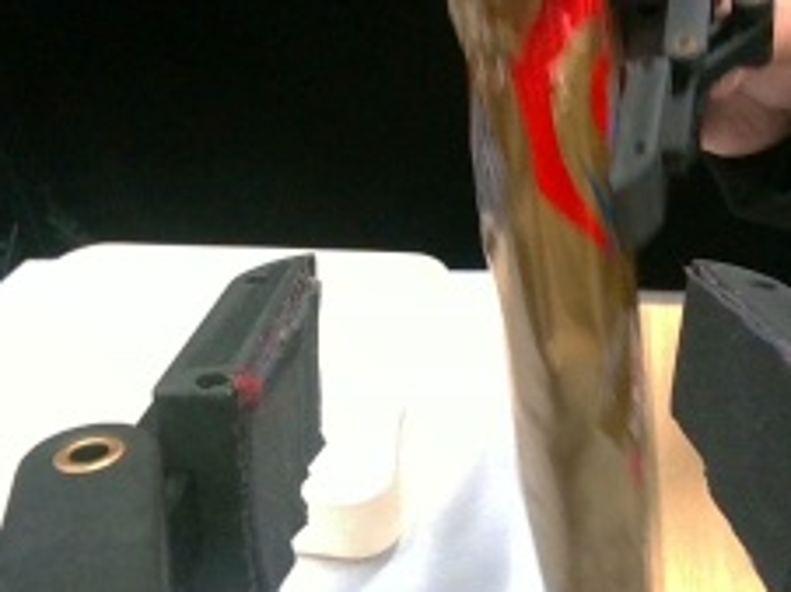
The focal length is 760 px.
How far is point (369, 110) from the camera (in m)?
1.038
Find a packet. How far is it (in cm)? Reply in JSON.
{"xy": [575, 513], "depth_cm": 14.7}
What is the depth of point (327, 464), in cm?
34.8
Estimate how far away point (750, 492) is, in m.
0.092
